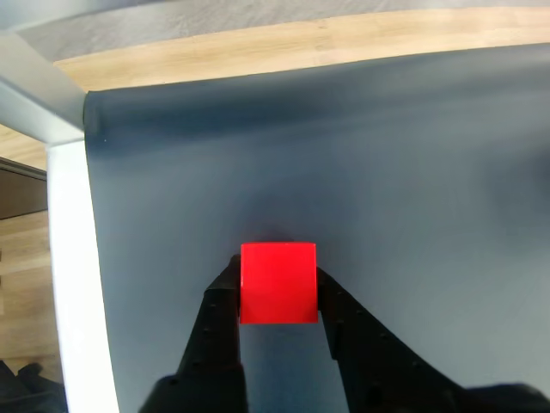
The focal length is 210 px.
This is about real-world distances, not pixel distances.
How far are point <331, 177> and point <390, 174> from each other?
4.5 centimeters
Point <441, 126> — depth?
16.2 centimeters
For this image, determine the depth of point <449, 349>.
14.4 centimeters
